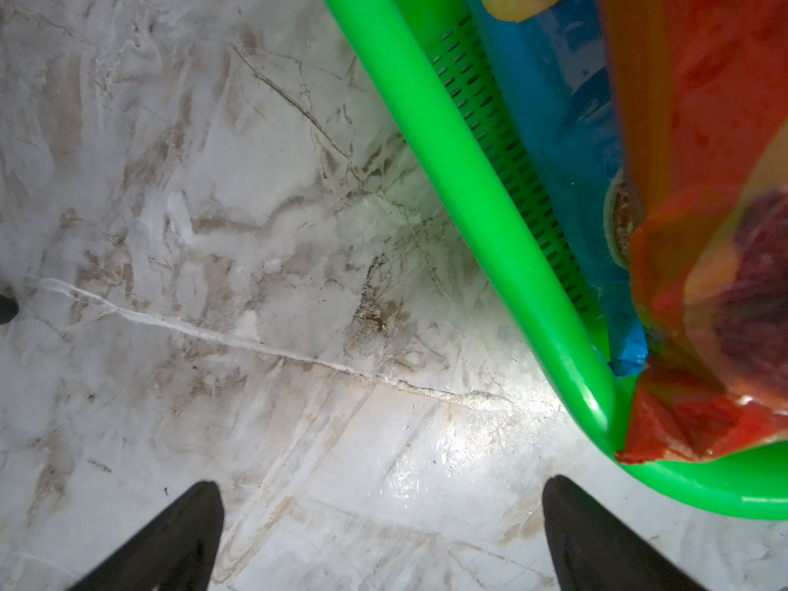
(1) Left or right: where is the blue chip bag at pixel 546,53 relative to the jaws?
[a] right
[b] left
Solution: a
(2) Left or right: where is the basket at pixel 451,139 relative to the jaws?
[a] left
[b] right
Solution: b
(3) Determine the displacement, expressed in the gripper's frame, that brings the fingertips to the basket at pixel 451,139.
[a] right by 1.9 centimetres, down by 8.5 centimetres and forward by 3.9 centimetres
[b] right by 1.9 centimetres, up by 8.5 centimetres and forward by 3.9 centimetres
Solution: b
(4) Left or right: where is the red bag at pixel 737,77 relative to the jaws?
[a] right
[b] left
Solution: a
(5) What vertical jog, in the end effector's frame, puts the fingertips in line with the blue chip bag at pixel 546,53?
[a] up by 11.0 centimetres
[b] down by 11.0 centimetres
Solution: a
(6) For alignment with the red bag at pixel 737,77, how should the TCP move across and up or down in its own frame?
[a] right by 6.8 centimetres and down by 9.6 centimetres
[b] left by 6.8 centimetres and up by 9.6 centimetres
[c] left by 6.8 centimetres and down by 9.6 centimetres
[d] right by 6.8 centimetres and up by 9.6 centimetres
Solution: d
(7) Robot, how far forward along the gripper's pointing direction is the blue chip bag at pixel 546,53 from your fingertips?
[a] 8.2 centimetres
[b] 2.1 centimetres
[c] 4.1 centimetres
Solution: a
